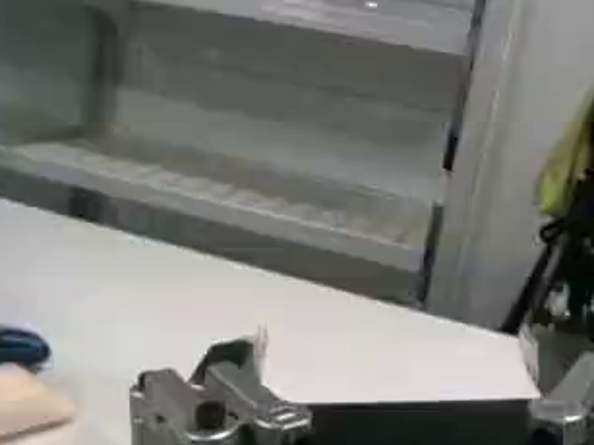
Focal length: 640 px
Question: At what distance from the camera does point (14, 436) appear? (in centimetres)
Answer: Point (14, 436) sits about 36.8 cm away.

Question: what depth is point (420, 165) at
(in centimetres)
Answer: I'd estimate 139.3 cm.

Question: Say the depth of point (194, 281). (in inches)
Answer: 24.7 in or so.

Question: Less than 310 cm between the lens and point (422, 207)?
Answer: yes

